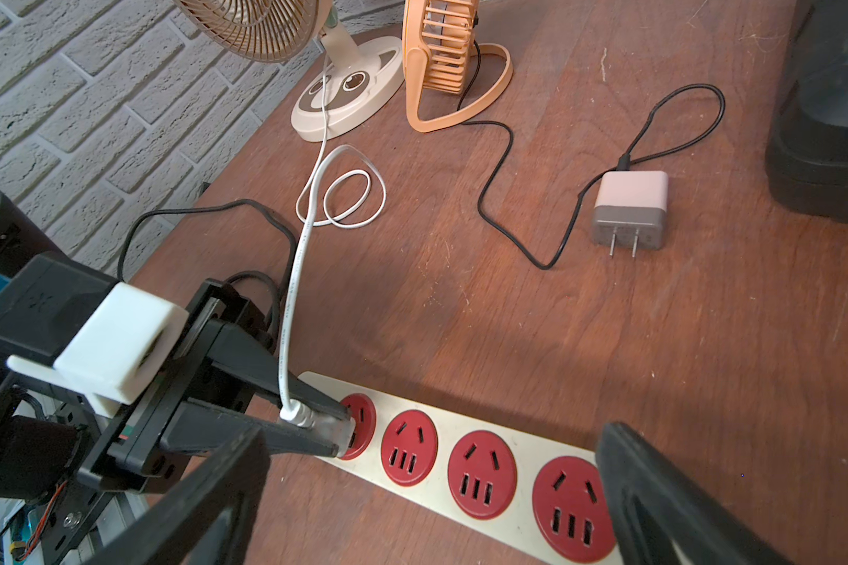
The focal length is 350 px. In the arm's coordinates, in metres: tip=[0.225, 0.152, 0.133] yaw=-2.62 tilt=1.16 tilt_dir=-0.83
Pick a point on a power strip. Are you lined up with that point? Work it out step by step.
Power strip: at (511, 529)
Spot straight below the gripper: (526, 485)
Gap right in the picture: about -0.009 m
Gap up in the picture: about -0.016 m
Picture right, in the arm's axes = (cos(yaw), sin(yaw)) = (cos(-2.62), sin(-2.62)) = (-0.867, -0.498)
Picture up, in the arm's axes = (-sin(yaw), cos(yaw)) = (0.498, -0.867)
Move = gap right * picture right + gap up * picture up = -0.009 * (-0.867, -0.498) + (-0.016) * (0.498, -0.867) = (0.000, 0.018) m
New position = tip + move = (0.225, 0.152) + (0.000, 0.018) = (0.225, 0.170) m
Length of the move = sqrt(0.000^2 + 0.018^2) = 0.018 m
Lined up (within 0.02 m)? 0.018 < 0.02, so yes
